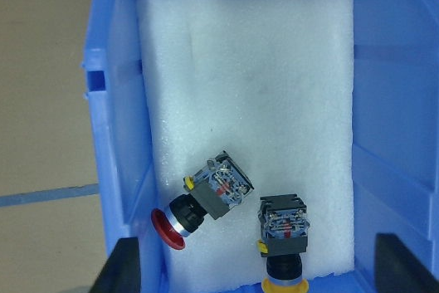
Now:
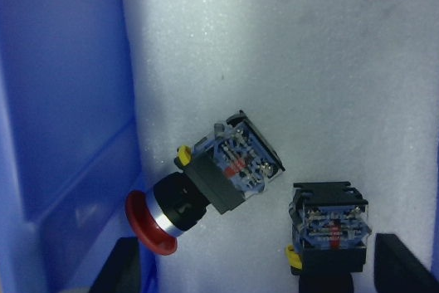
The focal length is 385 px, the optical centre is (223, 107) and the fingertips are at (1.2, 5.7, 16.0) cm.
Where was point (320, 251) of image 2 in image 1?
[279, 240]
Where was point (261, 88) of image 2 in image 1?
[236, 135]
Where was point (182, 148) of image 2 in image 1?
[187, 178]
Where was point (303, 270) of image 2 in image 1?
[268, 253]
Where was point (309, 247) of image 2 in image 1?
[271, 238]
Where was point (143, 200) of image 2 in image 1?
[164, 213]
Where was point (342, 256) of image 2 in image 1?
[292, 242]
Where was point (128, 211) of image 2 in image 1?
[154, 221]
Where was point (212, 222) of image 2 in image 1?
[206, 227]
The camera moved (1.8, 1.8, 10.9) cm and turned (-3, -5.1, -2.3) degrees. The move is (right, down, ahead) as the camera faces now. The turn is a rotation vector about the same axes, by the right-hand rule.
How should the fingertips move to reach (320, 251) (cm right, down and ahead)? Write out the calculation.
In image 1: (279, 240)
Lens distortion: small
Without the rotation = (279, 240) rotated by (3, 5.1, 2.3) degrees = (308, 223)
Disparity in y = 223 - 251 = -28 px
Pixels from centre = 223 - 107 = 116 px
Depth = (focal length * move down - pixels from centre * move ahead) / disparity = (385 * 1.8 - 116 * 10.9) / (-28) = (693 - 1264.4) / (-28) = -571.4 / (-28) = 20.4 cm
Right of the camera = (x - centre x) * depth / focal length = (320 - 223) * 20.4 / 385 = 5.1 cm
Down from the camera = (y - centre y) * depth / focal length = (251 - 107) * 20.4 / 385 = 7.6 cm
Offset = (right, down, depth) - fingertips = (5.1, 7.6, 20.4) - (1.2, 5.7, 16.0) = (3.9, 1.9, 4.4) cm
Between the fingers? no
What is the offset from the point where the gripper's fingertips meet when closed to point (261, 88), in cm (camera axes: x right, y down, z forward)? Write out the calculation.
In image 1: (236, 135)
Lens distortion: small
Without the rotation = (236, 135) rotated by (3, 5.1, 2.3) degrees = (270, 116)
Disparity in y = 116 - 88 = 28 px
Pixels from centre = 116 - 107 = 9 px
Depth = (focal length * move down - pixels from centre * move ahead) / disparity = (385 * 1.8 - 9 * 10.9) / 28 = (693 - 98.1) / 28 = 594.9 / 28 = 21.2 cm
Right of the camera = (x - centre x) * depth / focal length = (261 - 223) * 21.2 / 385 = 2.1 cm
Down from the camera = (y - centre y) * depth / focal length = (88 - 107) * 21.2 / 385 = -1.0 cm
Offset = (right, down, depth) - fingertips = (2.1, -1.0, 21.2) - (1.2, 5.7, 16.0) = (0.9, -6.7, 5.2) cm
Between the fingers? no
